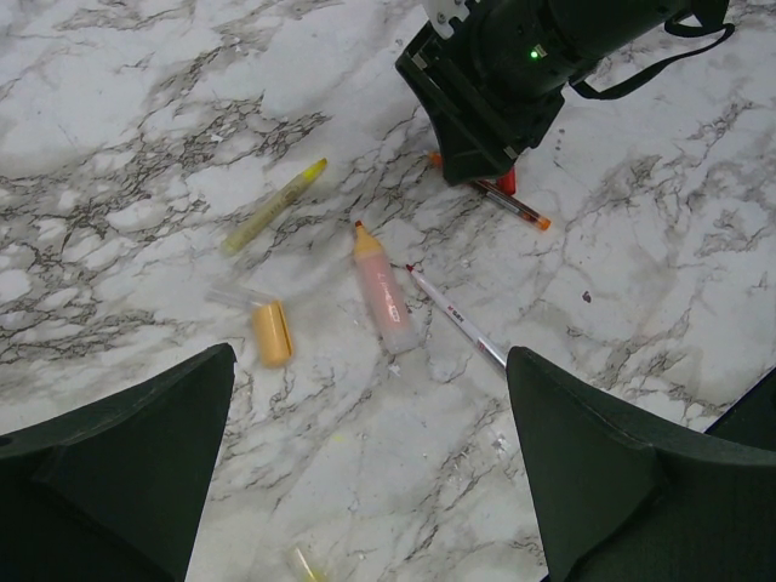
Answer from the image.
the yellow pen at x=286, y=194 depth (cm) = 35.3
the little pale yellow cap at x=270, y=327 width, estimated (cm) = 2.2
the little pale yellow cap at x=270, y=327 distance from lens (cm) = 31.6
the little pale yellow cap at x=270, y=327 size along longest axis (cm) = 4.1
